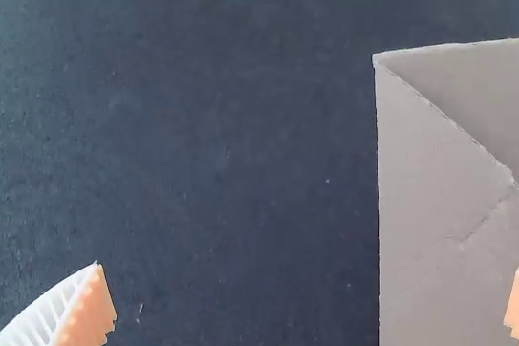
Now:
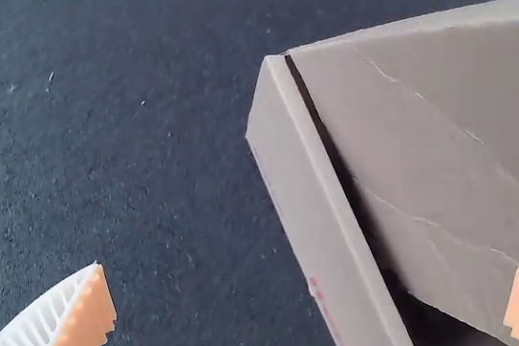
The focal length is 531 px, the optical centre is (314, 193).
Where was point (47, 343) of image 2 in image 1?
on the gripper
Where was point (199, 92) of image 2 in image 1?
[284, 343]
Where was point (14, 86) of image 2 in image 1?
hidden
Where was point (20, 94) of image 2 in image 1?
hidden
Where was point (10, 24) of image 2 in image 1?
[90, 235]
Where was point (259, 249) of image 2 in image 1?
out of view
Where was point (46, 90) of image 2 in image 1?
[135, 319]
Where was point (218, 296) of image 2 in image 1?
out of view
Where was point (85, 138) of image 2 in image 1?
out of view
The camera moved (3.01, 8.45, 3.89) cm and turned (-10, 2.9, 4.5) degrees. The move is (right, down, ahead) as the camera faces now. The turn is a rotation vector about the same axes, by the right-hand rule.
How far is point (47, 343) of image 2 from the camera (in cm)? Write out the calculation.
Match in image 1: it moves with the camera, so can't triangulate
Estimated depth ≈ 9.2 cm
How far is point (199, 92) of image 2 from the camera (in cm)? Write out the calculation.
Match in image 1: (284, 343)
Lens distortion: too large to triangulate
Estimated depth ≈ 25.2 cm
